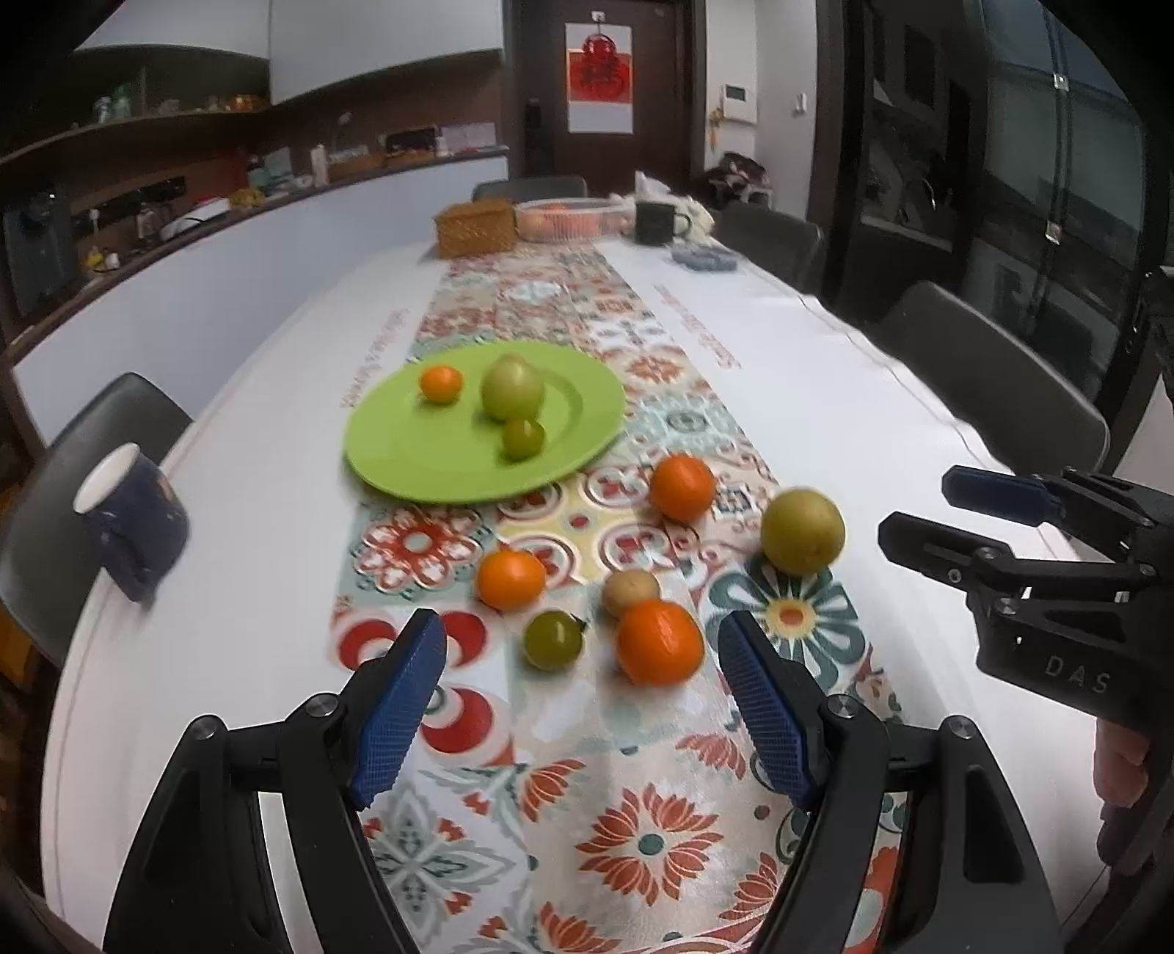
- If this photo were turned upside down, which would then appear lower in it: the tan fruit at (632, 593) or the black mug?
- the black mug
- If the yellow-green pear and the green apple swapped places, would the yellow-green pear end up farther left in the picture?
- yes
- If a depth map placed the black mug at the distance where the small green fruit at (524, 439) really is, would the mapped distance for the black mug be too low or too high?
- too low
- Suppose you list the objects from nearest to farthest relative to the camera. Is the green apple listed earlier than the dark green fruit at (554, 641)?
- no
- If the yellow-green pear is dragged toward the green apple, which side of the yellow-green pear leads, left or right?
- left
